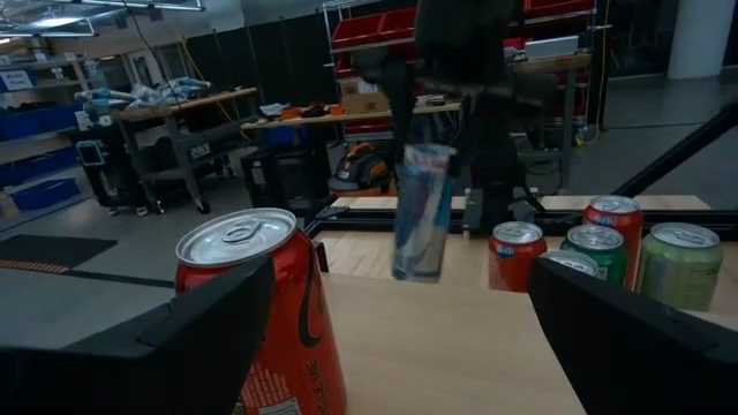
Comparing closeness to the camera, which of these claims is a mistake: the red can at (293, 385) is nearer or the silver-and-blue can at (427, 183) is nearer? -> the silver-and-blue can is nearer
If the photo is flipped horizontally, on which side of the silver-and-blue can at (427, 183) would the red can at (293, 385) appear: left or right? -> right
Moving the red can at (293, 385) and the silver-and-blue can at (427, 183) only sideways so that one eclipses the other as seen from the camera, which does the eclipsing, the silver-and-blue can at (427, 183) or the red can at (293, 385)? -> the red can
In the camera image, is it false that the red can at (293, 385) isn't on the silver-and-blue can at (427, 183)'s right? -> no
